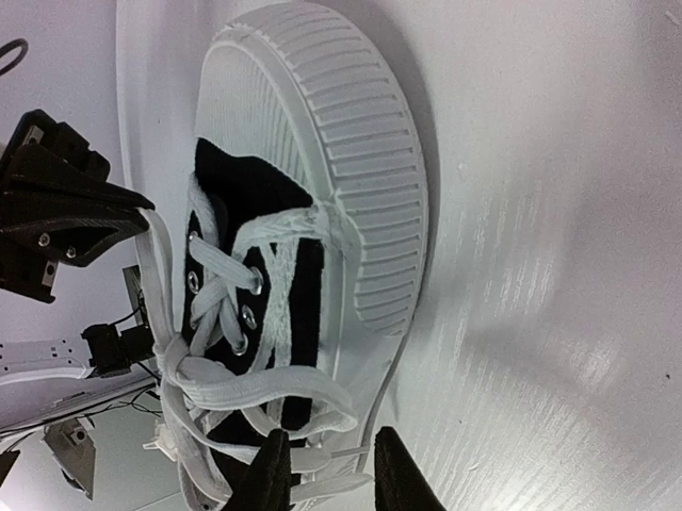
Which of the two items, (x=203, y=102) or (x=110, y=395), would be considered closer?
(x=203, y=102)

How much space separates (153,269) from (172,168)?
0.202 m

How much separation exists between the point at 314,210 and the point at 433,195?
3.7cm

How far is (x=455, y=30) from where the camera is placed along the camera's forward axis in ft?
0.264

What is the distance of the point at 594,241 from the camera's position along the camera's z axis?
6.9 cm

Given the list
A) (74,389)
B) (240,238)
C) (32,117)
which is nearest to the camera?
(240,238)

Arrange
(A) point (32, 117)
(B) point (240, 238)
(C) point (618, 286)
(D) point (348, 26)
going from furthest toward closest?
(A) point (32, 117) > (B) point (240, 238) > (D) point (348, 26) > (C) point (618, 286)

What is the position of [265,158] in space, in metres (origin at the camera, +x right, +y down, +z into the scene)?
(-0.018, -0.026, 0.093)

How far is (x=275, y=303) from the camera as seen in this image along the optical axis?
0.335ft

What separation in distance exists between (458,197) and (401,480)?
73 mm

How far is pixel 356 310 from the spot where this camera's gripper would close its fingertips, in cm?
3.7

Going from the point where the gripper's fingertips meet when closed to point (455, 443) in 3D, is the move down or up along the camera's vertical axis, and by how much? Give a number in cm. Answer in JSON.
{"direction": "down", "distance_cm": 1.8}

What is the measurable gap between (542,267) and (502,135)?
3.4 centimetres

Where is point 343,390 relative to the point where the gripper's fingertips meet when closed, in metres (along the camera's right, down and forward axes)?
(0.001, -0.010, 0.014)

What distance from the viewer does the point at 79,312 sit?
0.657m

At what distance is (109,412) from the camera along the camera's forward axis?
0.915 metres

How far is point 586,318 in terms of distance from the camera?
7.4 centimetres

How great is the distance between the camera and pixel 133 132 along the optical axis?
1.504 feet

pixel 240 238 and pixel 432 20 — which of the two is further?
pixel 240 238

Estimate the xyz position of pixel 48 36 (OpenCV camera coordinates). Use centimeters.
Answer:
(-49.0, -37.8, 41.8)

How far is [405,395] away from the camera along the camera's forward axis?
0.135m

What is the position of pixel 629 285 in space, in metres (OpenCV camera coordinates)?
(0.066, 0.007, 0.064)

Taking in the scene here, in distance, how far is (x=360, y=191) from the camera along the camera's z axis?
0.087 m

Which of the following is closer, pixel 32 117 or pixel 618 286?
pixel 618 286

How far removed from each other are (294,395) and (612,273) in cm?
9.0

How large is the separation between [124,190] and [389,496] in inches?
6.20

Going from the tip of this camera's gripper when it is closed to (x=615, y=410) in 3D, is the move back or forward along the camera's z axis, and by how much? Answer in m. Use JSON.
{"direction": "back", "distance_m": 0.024}
